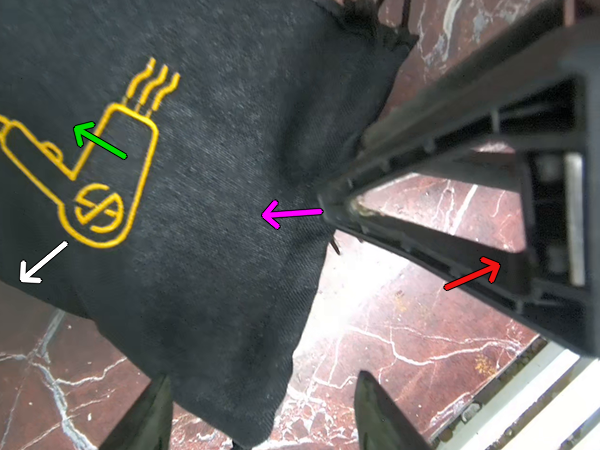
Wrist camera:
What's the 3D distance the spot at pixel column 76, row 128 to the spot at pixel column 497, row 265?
Close to 0.145 meters.

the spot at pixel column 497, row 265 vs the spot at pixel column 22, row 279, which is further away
Probably the spot at pixel column 22, row 279.

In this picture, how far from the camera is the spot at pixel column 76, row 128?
Estimated at 0.110 meters.

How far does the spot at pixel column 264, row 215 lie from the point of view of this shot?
Somewhere near 0.140 meters.

